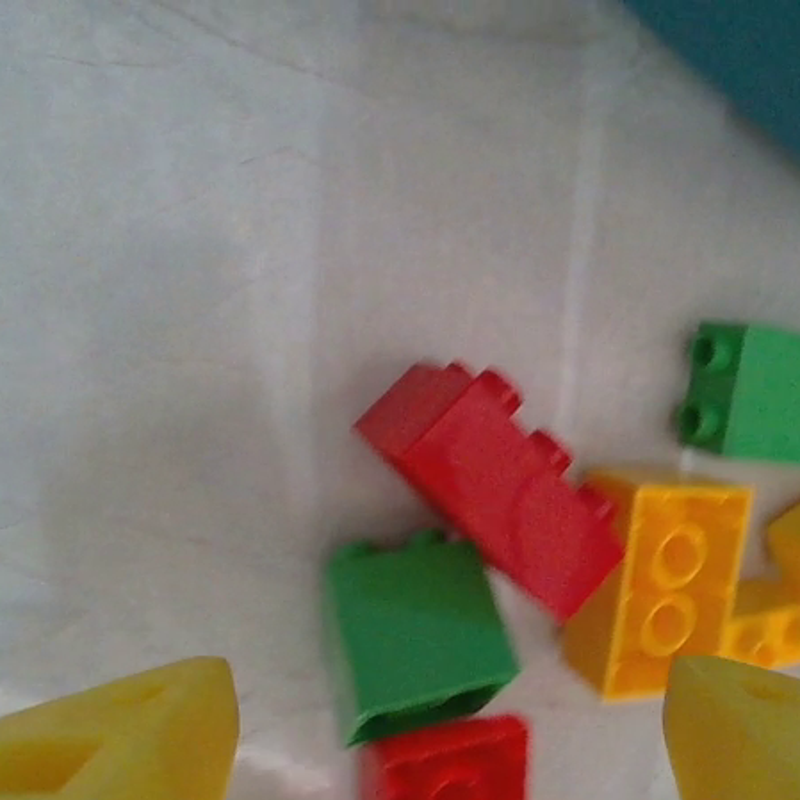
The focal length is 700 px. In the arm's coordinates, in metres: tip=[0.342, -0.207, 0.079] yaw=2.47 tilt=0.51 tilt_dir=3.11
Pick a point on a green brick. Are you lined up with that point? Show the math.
Green brick: at (417, 633)
Going straight down, the gripper lands at: (360, 593)
Error right in the image ≈ 0.008 m
Error up in the image ≈ -0.007 m
Image right, in the arm's axes = (cos(yaw), sin(yaw)) = (cos(2.47), sin(2.47)) = (-0.783, 0.622)
Image up, in the arm's axes = (-sin(yaw), cos(yaw)) = (-0.622, -0.783)
Move = error right × image right + error up × image up = 0.008 × (-0.783, 0.622) + (-0.007) × (-0.622, -0.783) = (-0.002, 0.010) m
New position = tip + move = (0.342, -0.207) + (-0.002, 0.010) = (0.340, -0.197) m
Length of the move = √((-0.002)² + 0.010²) = 0.010 m
Lined up (within 0.02 m)? 0.010 < 0.02, so yes
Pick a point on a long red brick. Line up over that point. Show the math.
Long red brick: at (490, 487)
Going straight down, the gripper lands at: (360, 593)
Error right in the image ≈ 0.020 m
Error up in the image ≈ 0.020 m
Image right, in the arm's axes = (cos(yaw), sin(yaw)) = (cos(2.47), sin(2.47)) = (-0.783, 0.622)
Image up, in the arm's axes = (-sin(yaw), cos(yaw)) = (-0.622, -0.783)
Move = error right × image right + error up × image up = 0.020 × (-0.783, 0.622) + 0.020 × (-0.622, -0.783) = (-0.028, -0.003) m
New position = tip + move = (0.342, -0.207) + (-0.028, -0.003) = (0.314, -0.210) m
Length of the move = √((-0.028)² + (-0.003)²) = 0.028 m
Lined up to begin with (within 0.02 m)? 0.028 ≥ 0.02, so no
